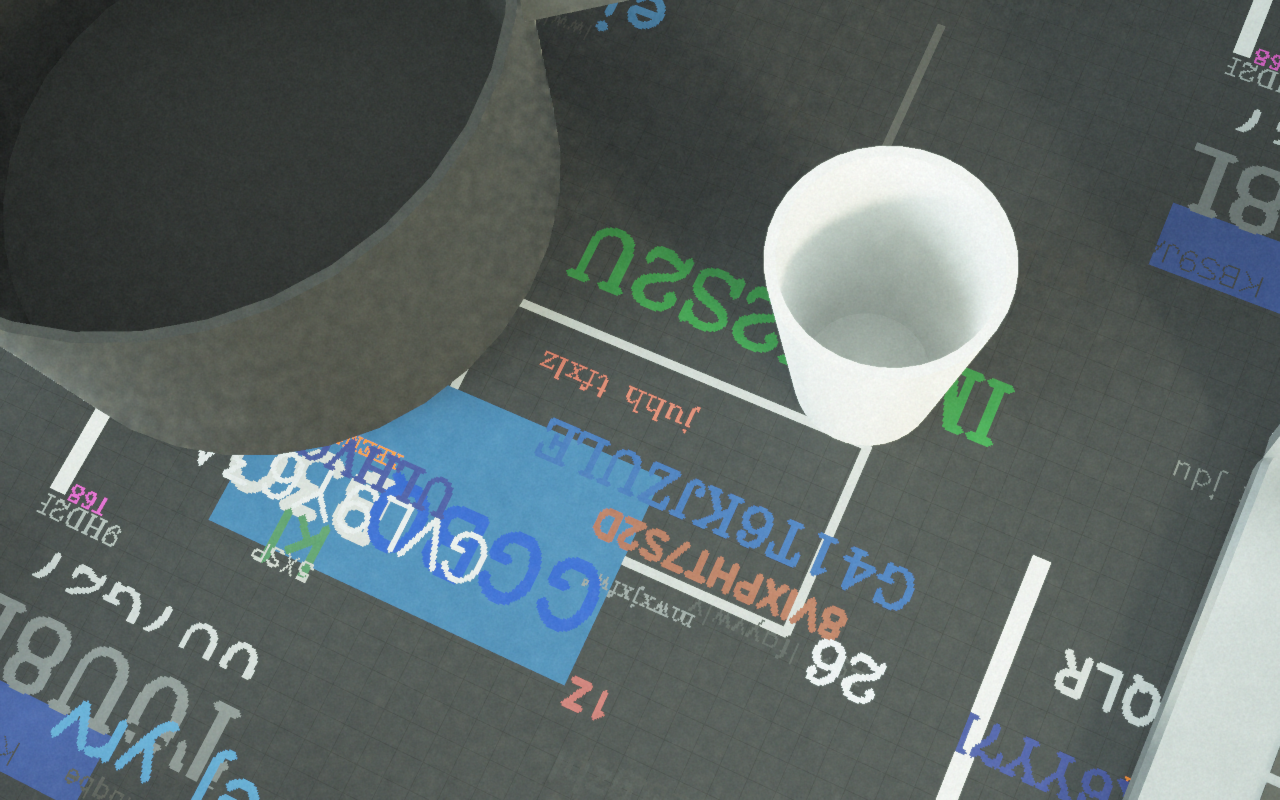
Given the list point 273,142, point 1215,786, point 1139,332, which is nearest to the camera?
point 1215,786

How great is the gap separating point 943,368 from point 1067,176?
5.80 inches

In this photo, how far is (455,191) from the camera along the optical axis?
40.3 centimetres

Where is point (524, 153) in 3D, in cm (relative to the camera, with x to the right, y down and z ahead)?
(-3.3, -7.1, 44.5)

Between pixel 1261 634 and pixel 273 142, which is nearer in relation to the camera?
pixel 1261 634

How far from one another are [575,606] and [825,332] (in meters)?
0.117

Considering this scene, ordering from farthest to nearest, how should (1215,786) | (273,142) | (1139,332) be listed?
1. (273,142)
2. (1139,332)
3. (1215,786)

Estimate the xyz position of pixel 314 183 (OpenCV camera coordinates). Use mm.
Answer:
(-110, -73, 517)

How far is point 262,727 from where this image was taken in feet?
1.533

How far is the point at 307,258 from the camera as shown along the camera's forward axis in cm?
50.9

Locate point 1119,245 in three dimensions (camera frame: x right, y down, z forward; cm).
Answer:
(15.4, -5.0, 49.4)

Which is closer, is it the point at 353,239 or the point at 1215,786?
the point at 1215,786

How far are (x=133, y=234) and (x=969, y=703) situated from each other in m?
0.311

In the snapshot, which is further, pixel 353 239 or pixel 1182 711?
pixel 353 239

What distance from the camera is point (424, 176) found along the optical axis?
1.690 feet

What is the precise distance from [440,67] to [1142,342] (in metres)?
0.250

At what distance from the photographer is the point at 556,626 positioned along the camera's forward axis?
1.542 feet

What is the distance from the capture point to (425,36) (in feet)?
1.744

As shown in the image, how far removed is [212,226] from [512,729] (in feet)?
0.645

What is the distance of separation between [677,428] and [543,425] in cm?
4.3

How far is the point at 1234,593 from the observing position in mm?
446

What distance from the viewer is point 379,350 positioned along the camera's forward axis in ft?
1.443

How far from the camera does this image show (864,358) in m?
0.485
